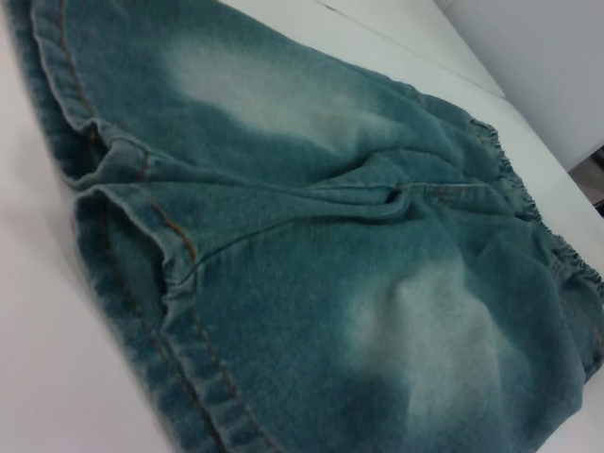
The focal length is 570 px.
The spot at pixel column 517, row 194 lies at a distance from the shorts at column 160, row 282 of about 438 mm.
Weighing the shorts at column 160, row 282 against the spot at pixel column 355, row 355 for camera distance, the nearer is the shorts at column 160, row 282.
The spot at pixel column 508, row 214 lies at roughly 512 mm from the camera.
The spot at pixel column 299, row 212 lies at roughly 278 mm from the camera.
The straight-line distance between the spot at pixel column 461, row 299 and the spot at pixel column 355, row 355 is 117 mm.
The estimated distance from the spot at pixel column 196, row 113 to the spot at pixel column 508, row 214 is 315 mm.
Relative to the camera, the spot at pixel column 53, row 71 sits at a depth of 266 mm.
